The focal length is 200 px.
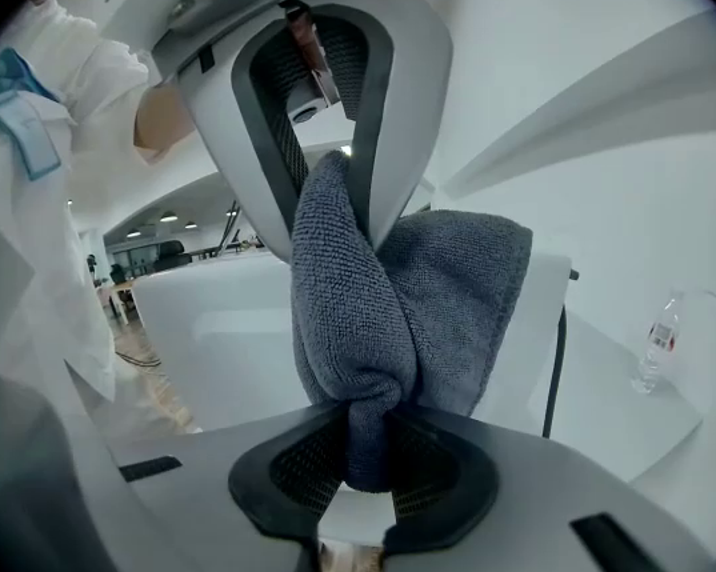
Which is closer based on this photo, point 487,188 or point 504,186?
point 504,186

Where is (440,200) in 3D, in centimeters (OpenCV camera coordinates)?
(98.5, -104.6, 224.4)

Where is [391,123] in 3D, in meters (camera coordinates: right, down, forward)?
(0.009, -0.046, 0.048)

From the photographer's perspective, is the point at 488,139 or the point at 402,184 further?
the point at 488,139

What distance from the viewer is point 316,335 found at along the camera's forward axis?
0.07m

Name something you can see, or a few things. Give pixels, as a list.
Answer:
- grey cloth [402, 299]

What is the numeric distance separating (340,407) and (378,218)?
8.0 cm

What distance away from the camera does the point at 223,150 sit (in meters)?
0.05

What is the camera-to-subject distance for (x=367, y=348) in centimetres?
7.6

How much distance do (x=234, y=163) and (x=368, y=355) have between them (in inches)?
3.25

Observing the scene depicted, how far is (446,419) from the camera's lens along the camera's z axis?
0.07 meters

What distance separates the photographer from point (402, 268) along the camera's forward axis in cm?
8.4

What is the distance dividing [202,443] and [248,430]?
0.72 inches

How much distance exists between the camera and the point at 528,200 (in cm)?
81.0

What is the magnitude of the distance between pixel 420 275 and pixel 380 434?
0.245 ft

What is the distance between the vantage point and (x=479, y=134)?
98.2cm

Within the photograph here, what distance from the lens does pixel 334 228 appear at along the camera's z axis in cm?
5.8
